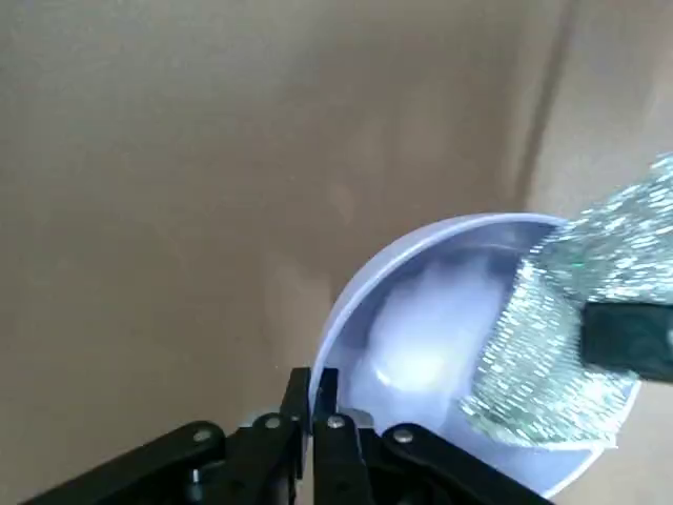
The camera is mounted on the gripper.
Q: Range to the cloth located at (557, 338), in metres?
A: 0.135 m
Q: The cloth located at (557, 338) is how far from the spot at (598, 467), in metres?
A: 0.202 m
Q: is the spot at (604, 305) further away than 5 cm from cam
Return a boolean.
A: True
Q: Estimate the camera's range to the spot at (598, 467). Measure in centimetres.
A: 27.0 cm
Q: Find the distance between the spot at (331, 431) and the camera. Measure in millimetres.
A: 104 mm
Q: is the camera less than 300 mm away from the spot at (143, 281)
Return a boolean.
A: True
